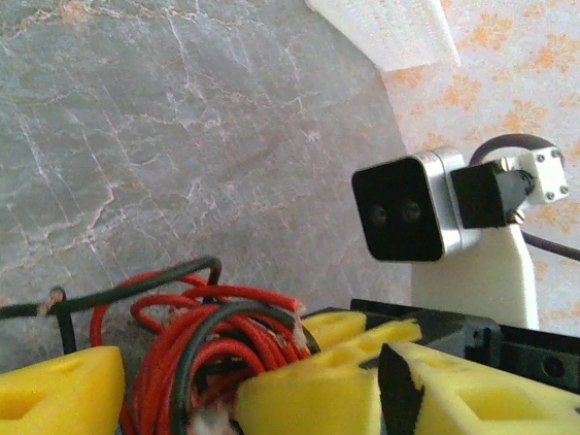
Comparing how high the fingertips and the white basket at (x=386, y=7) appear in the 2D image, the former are lower.
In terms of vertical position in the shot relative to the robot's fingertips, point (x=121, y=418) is further down.
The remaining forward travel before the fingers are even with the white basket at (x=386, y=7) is 0.386 m.
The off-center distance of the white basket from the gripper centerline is 0.135 m right.
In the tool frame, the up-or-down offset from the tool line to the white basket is 0.083 m up.
